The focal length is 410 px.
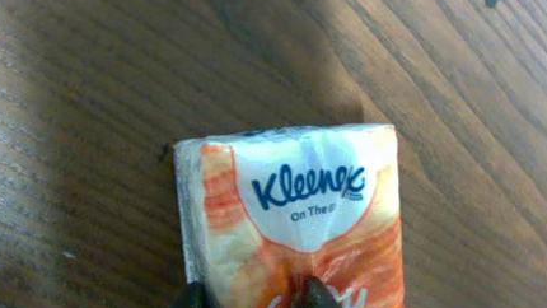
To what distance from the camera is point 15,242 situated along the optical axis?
0.275ft

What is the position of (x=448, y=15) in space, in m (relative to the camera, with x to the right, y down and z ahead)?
(0.063, -0.050, 0.153)

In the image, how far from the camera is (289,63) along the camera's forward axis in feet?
0.391

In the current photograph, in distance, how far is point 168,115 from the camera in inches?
3.99

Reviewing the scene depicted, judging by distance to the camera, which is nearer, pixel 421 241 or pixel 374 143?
pixel 374 143

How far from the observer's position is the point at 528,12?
0.178 m

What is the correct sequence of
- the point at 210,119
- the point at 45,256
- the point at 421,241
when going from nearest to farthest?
the point at 45,256, the point at 210,119, the point at 421,241

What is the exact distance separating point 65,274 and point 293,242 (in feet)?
0.168

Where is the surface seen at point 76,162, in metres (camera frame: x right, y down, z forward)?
(-0.045, 0.002, 0.090)

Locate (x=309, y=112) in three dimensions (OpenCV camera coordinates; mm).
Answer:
(10, -12, 122)

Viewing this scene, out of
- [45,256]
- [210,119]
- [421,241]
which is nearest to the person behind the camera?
[45,256]

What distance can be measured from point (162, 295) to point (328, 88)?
0.246 feet

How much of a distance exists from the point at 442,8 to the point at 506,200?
0.079m

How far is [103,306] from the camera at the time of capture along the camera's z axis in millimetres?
92

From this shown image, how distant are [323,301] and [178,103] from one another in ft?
0.189

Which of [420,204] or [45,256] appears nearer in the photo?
[45,256]

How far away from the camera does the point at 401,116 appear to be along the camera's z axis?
14.0 cm

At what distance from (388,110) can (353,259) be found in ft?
0.192

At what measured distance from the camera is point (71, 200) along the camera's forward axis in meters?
0.090

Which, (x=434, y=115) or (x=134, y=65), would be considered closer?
(x=134, y=65)

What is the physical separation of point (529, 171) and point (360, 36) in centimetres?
9.9

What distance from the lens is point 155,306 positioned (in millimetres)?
98

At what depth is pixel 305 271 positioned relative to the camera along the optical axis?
9.1 cm
